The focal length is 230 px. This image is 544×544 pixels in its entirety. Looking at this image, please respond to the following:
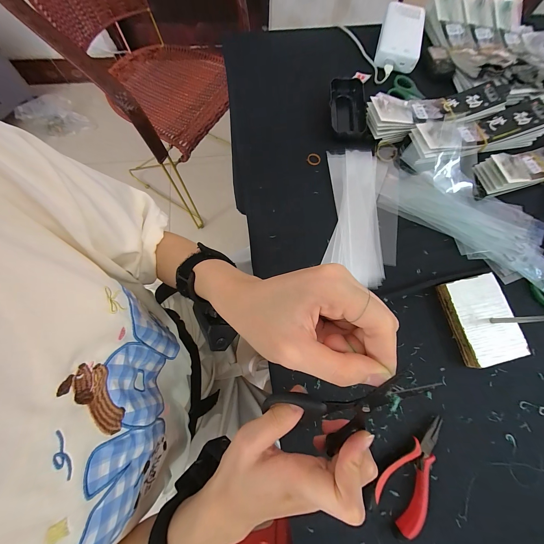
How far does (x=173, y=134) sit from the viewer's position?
2.437ft

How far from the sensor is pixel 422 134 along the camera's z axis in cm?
34.0

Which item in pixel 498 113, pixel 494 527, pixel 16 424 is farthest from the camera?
pixel 498 113

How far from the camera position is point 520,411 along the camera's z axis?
0.887ft

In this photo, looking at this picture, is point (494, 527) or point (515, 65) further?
point (515, 65)

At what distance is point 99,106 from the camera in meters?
1.25

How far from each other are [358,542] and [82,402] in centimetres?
28.9

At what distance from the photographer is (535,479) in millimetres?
250

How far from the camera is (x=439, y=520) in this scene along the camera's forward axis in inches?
9.30

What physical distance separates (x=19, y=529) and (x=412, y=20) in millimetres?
736

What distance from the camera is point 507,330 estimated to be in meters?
0.28

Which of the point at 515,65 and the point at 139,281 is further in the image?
the point at 515,65

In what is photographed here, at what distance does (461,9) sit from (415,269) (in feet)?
1.61

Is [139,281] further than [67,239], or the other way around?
[139,281]

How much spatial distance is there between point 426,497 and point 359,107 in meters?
0.51

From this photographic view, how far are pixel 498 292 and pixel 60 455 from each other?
451 mm

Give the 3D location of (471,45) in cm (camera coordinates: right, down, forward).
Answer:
(34.9, -39.6, 40.9)

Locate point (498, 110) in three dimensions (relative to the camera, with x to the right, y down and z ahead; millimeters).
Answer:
(346, -248, 357)

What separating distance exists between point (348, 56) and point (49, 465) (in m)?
0.72

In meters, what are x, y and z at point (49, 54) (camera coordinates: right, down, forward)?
(-1.137, -1.107, 1.191)

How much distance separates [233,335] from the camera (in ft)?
0.80

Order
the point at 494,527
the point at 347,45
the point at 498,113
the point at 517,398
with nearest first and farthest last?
the point at 494,527 → the point at 517,398 → the point at 498,113 → the point at 347,45

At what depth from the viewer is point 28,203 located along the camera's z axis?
17.2 centimetres
